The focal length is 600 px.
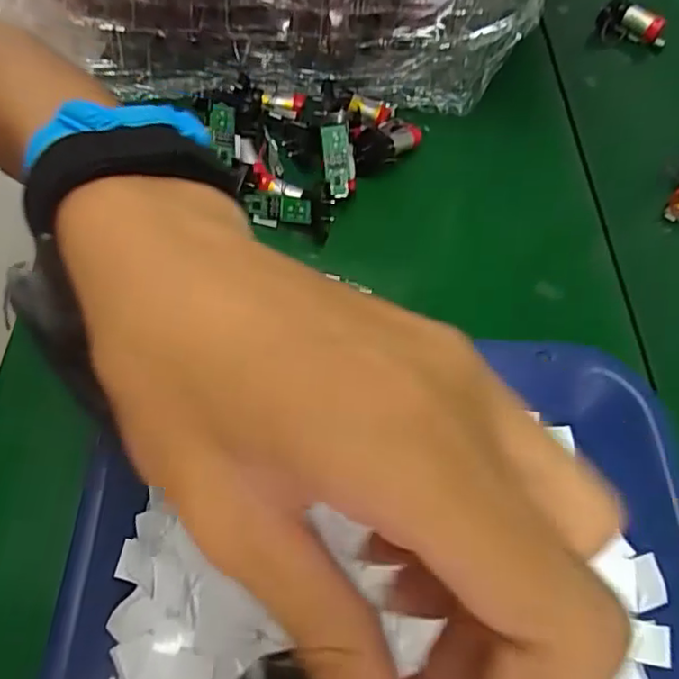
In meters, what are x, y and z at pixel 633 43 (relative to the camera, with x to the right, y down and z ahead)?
(0.227, -0.235, 0.481)

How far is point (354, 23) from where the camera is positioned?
36.4 cm

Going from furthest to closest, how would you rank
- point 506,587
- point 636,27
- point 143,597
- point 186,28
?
point 636,27 > point 186,28 > point 143,597 > point 506,587

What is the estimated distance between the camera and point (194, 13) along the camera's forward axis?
1.159 ft

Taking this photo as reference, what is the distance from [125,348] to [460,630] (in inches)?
3.47

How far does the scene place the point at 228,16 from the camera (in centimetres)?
36.0

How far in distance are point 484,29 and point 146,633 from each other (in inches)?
14.54

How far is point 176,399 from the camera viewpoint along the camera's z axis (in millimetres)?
122

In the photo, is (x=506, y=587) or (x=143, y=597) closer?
(x=506, y=587)

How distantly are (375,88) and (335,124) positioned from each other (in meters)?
0.074

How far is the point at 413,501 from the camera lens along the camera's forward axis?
0.096 meters

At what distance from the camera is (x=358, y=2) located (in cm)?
34.9

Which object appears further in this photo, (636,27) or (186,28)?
(636,27)

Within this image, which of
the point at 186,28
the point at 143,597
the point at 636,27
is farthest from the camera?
the point at 636,27

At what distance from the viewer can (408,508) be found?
0.315ft

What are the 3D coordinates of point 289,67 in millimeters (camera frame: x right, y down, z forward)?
(-36, -185, 394)

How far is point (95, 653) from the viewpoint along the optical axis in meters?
0.231

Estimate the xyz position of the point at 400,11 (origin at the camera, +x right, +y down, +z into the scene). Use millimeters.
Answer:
(34, -199, 354)

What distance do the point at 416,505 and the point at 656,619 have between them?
0.215 m

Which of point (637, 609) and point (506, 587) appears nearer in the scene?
point (506, 587)

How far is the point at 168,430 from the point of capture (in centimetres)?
12.5

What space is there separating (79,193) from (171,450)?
0.251 ft

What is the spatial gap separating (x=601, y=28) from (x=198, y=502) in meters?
0.506
